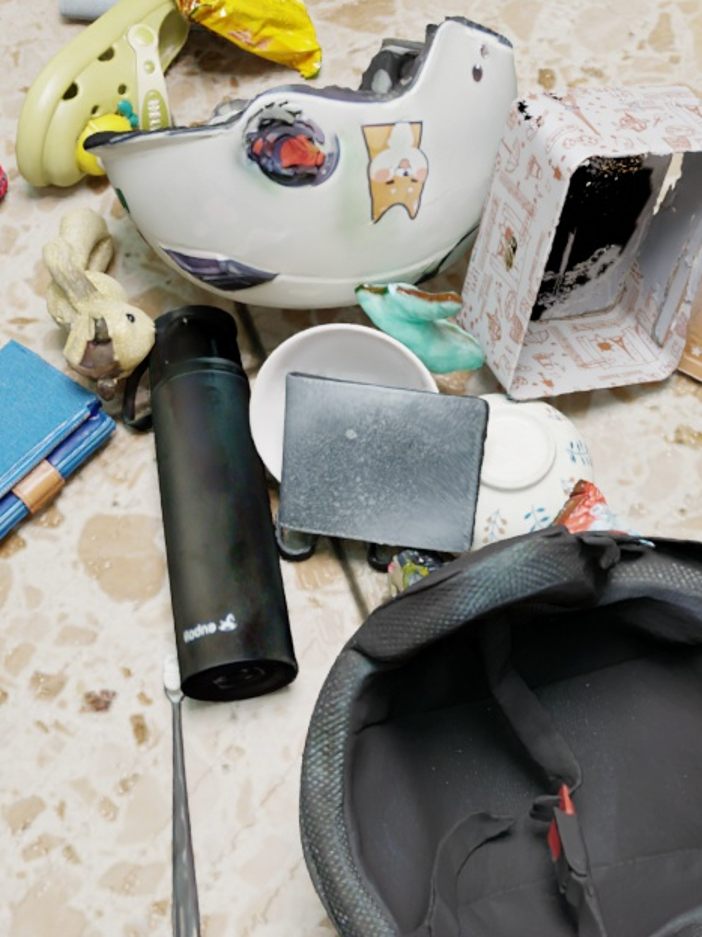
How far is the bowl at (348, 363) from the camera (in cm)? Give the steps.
Edge pixels: (254, 445), (414, 355)
True size ≈ 11.3 cm
Size in the image = sqrt((414 - 254)^2 + (445 - 355)^2) = 184 px
Focal length ≈ 1380 px
Distance from the camera = focal length * true size / size in the image = 1380 * 11.3 / 184 = 84.8 cm
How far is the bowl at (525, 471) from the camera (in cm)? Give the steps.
Edge pixels: (489, 394), (489, 544)
True size ≈ 9.2 cm
Size in the image = 544 - 394 = 150 px
Distance from the camera = focal length * true size / size in the image = 1380 * 9.2 / 150 = 84.6 cm
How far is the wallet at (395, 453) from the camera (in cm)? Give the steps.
Edge pixels: (281, 463), (481, 463)
True size ≈ 11.7 cm
Size in the image = 481 - 281 = 200 px
Distance from the camera = focal length * true size / size in the image = 1380 * 11.7 / 200 = 80.7 cm
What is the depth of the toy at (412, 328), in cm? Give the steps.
Edge pixels: (367, 285), (473, 370)
True size ≈ 8.2 cm
Size in the image = sqrt((473 - 367)^2 + (370 - 285)^2) = 136 px
Distance from the camera = focal length * true size / size in the image = 1380 * 8.2 / 136 = 83.2 cm
